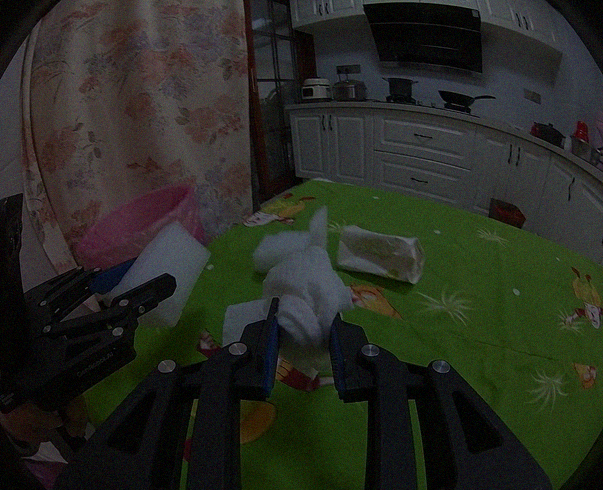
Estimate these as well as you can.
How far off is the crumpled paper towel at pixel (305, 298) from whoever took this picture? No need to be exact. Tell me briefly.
The depth is 99 millimeters.
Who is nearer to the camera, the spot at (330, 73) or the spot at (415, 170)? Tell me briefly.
Pretty sure it's the spot at (415, 170).
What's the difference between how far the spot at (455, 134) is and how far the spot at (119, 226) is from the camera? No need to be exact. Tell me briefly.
744 millimeters farther.
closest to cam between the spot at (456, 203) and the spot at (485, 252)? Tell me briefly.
The spot at (485, 252) is closest.
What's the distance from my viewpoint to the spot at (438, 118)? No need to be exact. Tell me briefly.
Looks like 1141 millimeters.
